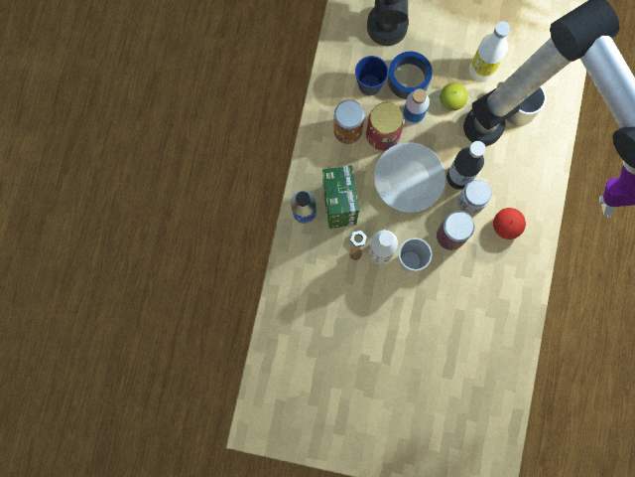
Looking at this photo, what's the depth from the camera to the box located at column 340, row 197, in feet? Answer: 5.6 ft
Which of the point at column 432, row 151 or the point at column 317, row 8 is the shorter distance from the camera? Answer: the point at column 432, row 151
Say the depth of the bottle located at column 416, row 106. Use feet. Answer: 5.9 ft
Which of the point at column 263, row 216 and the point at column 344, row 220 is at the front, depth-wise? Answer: the point at column 344, row 220
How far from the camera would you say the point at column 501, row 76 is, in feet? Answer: 6.3 ft
